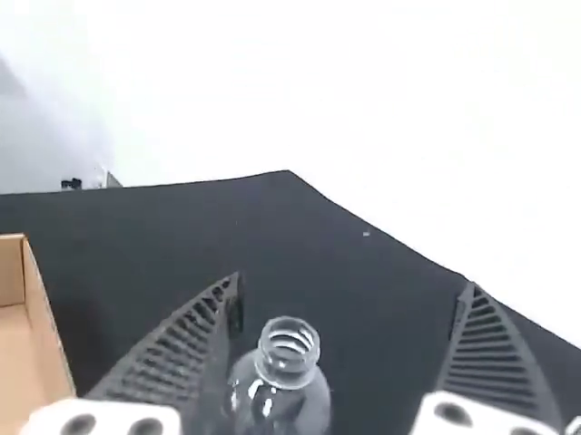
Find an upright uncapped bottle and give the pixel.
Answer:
(288,349)

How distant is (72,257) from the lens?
0.31m

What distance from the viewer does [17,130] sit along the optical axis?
1.06 meters

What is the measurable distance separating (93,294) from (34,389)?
79 mm

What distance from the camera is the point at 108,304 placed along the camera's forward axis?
27.8cm

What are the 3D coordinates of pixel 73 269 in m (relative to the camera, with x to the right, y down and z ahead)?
(-0.152, 0.040, 0.301)

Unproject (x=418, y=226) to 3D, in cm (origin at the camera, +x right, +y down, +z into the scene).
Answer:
(14.1, 1.2, 43.4)

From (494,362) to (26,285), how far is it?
25.3cm

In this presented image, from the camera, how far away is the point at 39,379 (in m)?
0.22

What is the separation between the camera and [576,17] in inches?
10.81

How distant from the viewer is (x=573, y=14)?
10.80 inches

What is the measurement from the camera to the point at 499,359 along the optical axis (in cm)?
8.6

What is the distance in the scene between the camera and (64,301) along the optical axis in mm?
275
